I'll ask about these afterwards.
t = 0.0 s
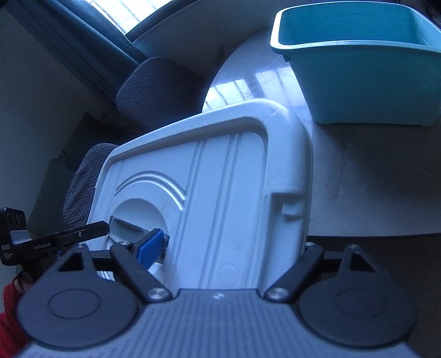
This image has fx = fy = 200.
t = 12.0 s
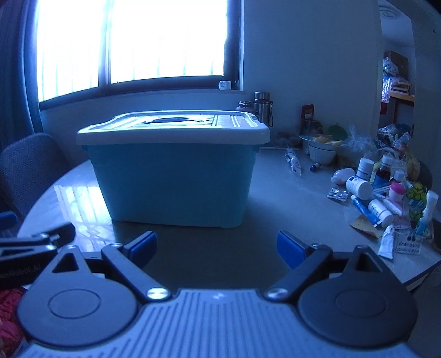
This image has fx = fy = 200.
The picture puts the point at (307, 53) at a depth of 76.4 centimeters.
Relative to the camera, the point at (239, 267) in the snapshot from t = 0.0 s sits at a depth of 9.6 centimeters.
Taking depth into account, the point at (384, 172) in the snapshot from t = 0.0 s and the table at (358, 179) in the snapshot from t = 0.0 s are 4.8 centimeters apart.
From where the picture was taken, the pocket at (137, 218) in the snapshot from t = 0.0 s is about 17.1 centimeters away.
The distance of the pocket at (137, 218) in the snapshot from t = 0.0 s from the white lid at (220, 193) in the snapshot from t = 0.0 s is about 9.2 centimeters.
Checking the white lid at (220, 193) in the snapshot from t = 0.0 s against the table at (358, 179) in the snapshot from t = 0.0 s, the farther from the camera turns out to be the table.
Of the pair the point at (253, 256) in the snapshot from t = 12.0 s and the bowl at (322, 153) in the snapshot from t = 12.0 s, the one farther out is the bowl at (322, 153) in the snapshot from t = 12.0 s.
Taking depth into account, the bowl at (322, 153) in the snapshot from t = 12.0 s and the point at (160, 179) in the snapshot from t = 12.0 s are 59.7 centimeters apart.
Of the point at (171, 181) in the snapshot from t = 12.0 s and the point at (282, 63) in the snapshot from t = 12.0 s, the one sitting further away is the point at (282, 63) in the snapshot from t = 12.0 s.
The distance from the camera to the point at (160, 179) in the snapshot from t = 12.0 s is 31.0 centimeters.
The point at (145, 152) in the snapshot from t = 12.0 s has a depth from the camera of 28.3 centimeters.
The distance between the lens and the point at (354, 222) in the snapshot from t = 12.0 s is 36.9 centimeters.
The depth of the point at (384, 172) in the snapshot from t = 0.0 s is 24.3 centimeters.
